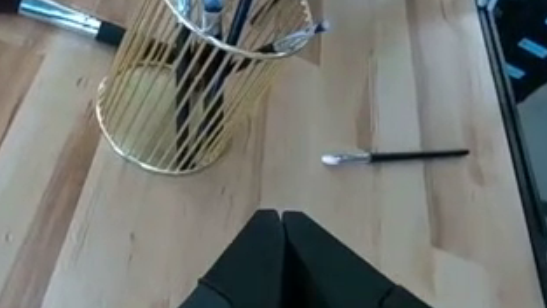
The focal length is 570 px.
Can you tell how much farther the camera is from the surface at (x=434, y=93) than from the surface at (x=259, y=200) in inches? -> About 5.8 in.
How much distance separates the camera from the surface at (x=112, y=63) in inches? -> About 12.0 in.
Calculate the distance from the surface at (x=523, y=209) to the surface at (x=434, y=93). I need it in inches. -> About 4.4 in.
How far would I have to move to get from the surface at (x=518, y=133) to the surface at (x=224, y=79) in a straight line in inches? -> About 13.4 in.
